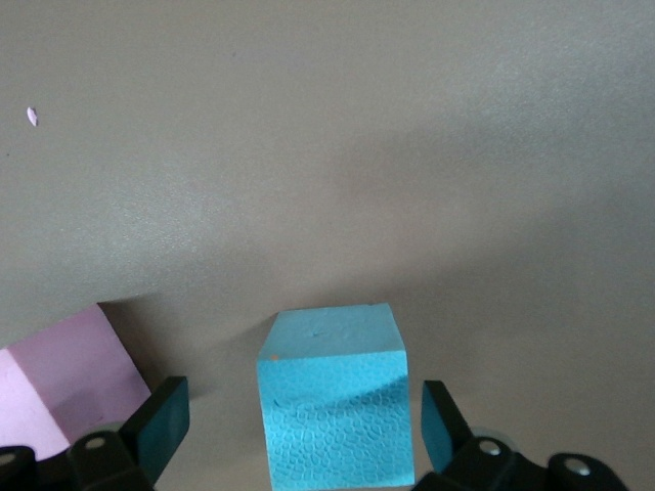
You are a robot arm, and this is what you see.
Input: From the wrist cam's point of view, where is the pebbled blue foam cube at (333, 362) relative to the gripper's aim, horizontally and vertically?
Output: Translate 11 mm to the right and 19 mm up.
Input: Forward gap along the gripper's pointing direction between gripper tips and the pink block at (72, 381)?
Output: That'd be 18 mm.
Input: What's the sideways correction so the jaws line up with the pink block at (72, 381)?
Output: Maybe 109 mm to the left.
